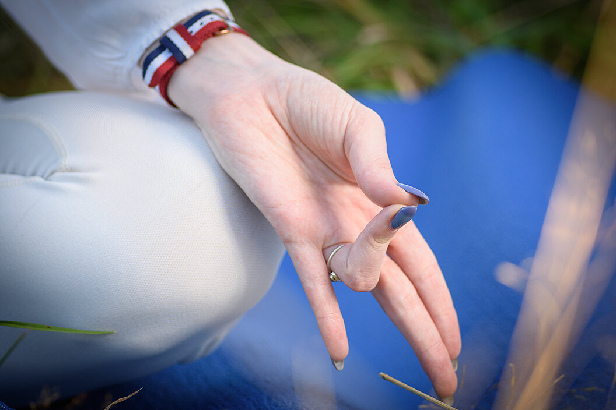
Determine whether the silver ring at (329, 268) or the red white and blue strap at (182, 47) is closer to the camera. That would be the silver ring.
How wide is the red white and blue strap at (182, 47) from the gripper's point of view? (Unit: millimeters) Around 18 millimeters, I'd say.
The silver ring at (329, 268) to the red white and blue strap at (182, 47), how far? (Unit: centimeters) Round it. Roughly 14 centimeters.
